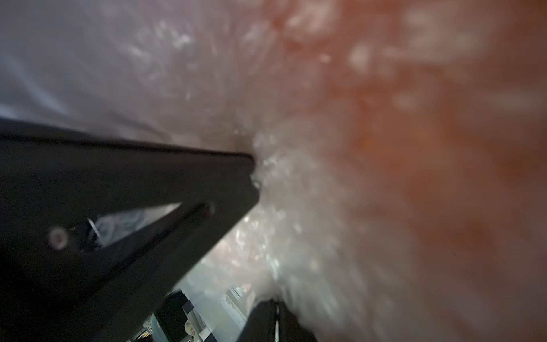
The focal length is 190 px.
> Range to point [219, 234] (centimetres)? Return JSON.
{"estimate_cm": 7.2}
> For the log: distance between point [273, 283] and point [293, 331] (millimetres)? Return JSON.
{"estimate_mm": 22}
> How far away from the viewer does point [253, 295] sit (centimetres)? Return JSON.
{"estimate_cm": 10.9}
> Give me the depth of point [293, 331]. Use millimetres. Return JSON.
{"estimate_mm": 58}
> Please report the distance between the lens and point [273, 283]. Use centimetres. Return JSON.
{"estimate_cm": 7.9}
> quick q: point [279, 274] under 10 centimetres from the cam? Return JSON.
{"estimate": true}
